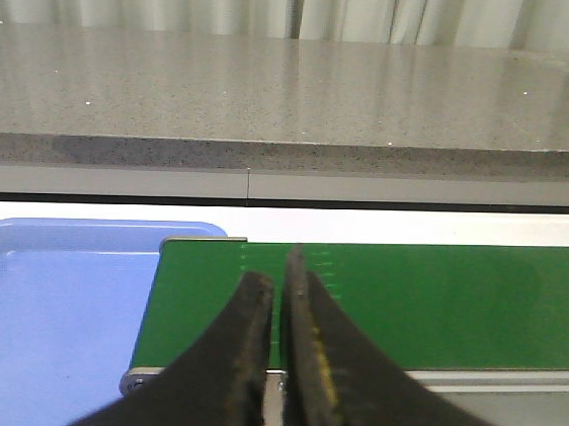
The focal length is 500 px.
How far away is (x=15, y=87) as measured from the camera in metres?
0.720

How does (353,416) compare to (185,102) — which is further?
(185,102)

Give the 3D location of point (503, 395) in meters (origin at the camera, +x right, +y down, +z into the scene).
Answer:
(0.156, 0.129, 0.364)

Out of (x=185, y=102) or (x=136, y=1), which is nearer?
(x=185, y=102)

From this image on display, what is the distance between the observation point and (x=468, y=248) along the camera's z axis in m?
0.471

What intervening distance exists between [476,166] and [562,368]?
33.3 centimetres

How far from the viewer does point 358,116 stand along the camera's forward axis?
71.0 centimetres

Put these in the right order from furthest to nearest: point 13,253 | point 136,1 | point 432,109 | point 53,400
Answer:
point 136,1, point 432,109, point 13,253, point 53,400

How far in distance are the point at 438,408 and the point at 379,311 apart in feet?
1.090

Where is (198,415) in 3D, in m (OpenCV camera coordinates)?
(-0.011, 0.025, 0.064)

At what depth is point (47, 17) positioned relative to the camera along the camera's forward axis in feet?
3.630

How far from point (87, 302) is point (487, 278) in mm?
365

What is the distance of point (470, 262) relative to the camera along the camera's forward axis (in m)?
0.453

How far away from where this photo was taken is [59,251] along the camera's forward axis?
0.540m

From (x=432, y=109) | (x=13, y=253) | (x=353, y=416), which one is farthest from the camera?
(x=432, y=109)

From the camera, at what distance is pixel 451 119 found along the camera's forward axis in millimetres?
716

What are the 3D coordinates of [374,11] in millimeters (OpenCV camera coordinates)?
(202, -453, 1103)

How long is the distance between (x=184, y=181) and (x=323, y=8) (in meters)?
0.678

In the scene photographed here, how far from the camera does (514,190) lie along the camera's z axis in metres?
0.663

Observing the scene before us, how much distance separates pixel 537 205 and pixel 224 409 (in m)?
0.708

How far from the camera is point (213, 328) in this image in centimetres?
9.0

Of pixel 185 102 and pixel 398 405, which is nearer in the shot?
pixel 398 405

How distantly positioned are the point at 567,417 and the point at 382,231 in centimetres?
28.5
